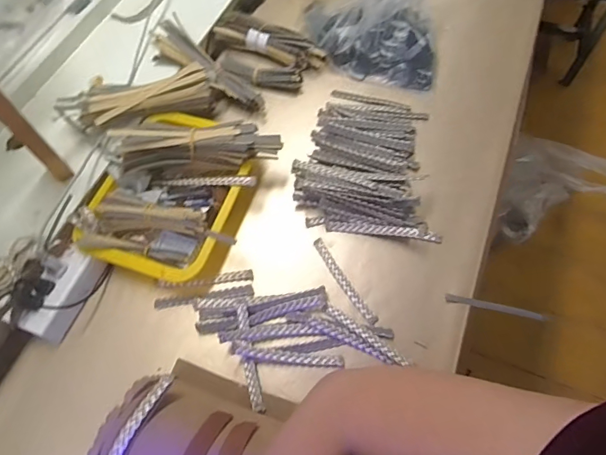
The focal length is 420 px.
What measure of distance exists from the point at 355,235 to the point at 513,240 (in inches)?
35.09

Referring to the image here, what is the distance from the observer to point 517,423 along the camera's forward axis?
0.218m

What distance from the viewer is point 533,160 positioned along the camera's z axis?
129.0 cm

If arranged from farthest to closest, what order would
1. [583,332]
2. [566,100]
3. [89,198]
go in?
1. [566,100]
2. [583,332]
3. [89,198]

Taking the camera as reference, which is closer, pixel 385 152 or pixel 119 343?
pixel 119 343

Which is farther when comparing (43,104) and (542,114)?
(542,114)

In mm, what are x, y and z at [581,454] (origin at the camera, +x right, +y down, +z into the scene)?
(133, 109, 197)

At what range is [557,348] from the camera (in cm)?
122.2

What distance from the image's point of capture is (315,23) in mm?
755

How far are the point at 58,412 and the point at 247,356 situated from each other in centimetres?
24.6

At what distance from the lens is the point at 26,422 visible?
0.506m

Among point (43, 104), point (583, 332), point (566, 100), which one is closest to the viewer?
point (43, 104)

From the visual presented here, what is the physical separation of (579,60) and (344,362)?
1648mm

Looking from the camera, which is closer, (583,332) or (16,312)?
(16,312)

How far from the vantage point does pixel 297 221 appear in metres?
0.603

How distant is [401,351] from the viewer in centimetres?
50.6

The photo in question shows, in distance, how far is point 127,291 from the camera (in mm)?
573

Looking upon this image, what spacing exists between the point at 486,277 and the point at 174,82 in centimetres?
104.3

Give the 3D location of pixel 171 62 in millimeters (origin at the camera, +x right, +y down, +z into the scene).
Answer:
(-226, -284, 723)

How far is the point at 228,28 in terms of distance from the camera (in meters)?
0.740

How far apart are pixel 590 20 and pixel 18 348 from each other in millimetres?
1977

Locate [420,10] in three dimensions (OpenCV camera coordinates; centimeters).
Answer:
(20.8, -38.2, 73.9)

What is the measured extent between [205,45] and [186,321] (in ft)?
1.661
